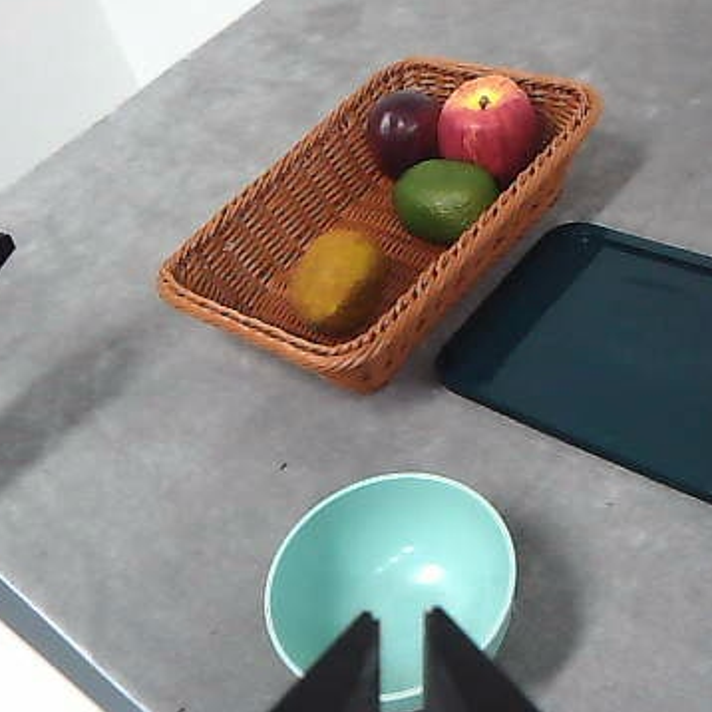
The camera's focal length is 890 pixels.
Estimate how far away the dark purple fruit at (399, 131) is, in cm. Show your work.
Physical size ≈ 5.5 cm
Endpoints: (370, 146), (437, 113)
Apparent size = √((437 − 370)² + (146 − 113)²) = 75 px
Distance = focal length × physical size / apparent size = 890 × 5.5 / 75 = 65.3 cm
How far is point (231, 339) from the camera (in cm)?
63.6
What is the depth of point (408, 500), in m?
0.45
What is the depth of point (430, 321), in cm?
56.9
